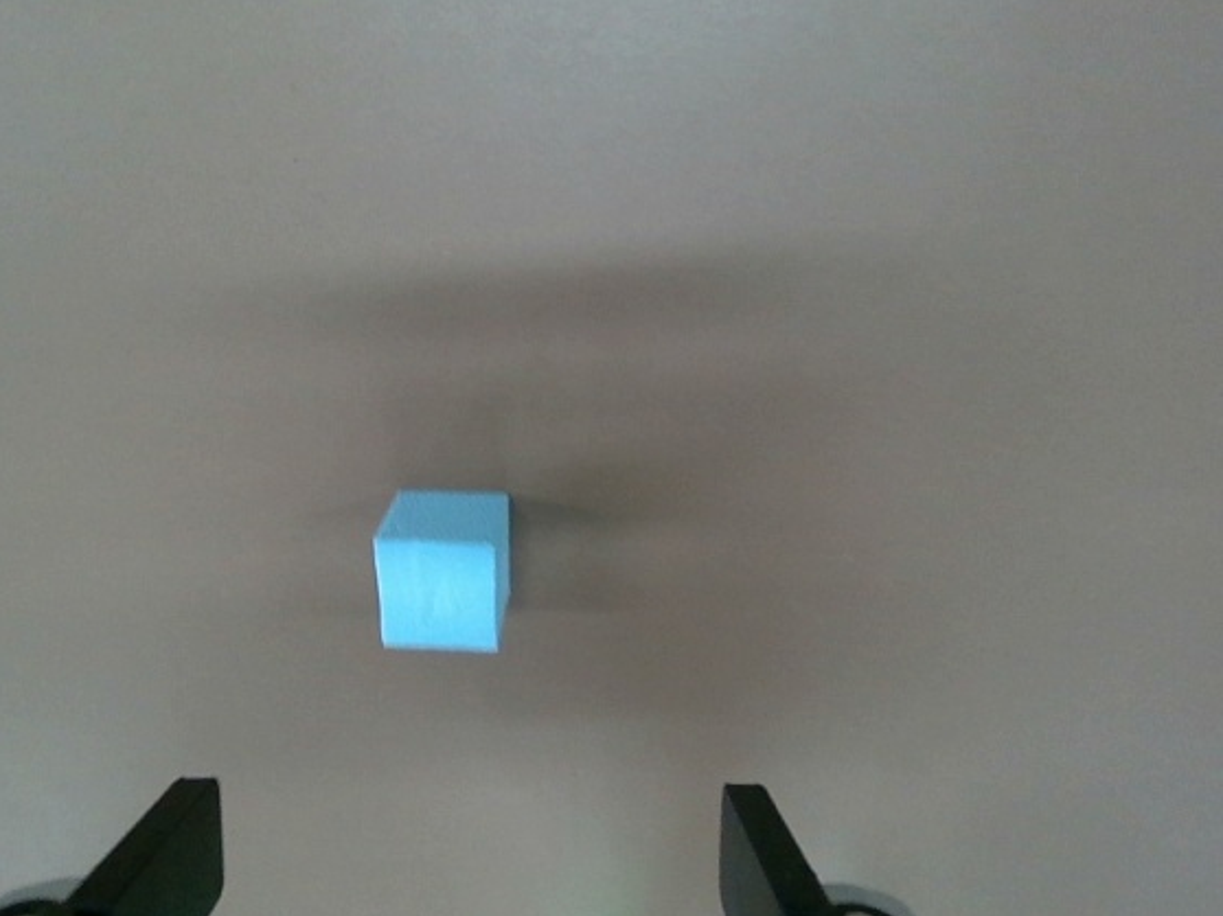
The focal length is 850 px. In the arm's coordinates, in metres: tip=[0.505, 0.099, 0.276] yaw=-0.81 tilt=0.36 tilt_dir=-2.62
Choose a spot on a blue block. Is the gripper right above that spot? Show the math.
Blue block: pixel (441, 540)
Where the gripper would land: (555, 358)
Offset right in the image ≈ -0.053 m
Offset up in the image ≈ -0.075 m
Image right, in the arm's axes = (cos(yaw), sin(yaw)) = (cos(-0.81), sin(-0.81)) = (0.689, -0.724)
Image up, in the arm's axes = (-sin(yaw), cos(yaw)) = (0.724, 0.689)
Move = offset right × image right + offset up × image up = -0.053 × (0.689, -0.724) + (-0.075) × (0.724, 0.689) = (-0.091, -0.013) m
Goal = tip + move = (0.505, 0.099) + (-0.091, -0.013) = (0.414, 0.086) m
Distance to move = √((-0.091)² + (-0.013)²) = 0.092 m
Lined up (within 0.02 m)? 0.092 ≥ 0.02, so no
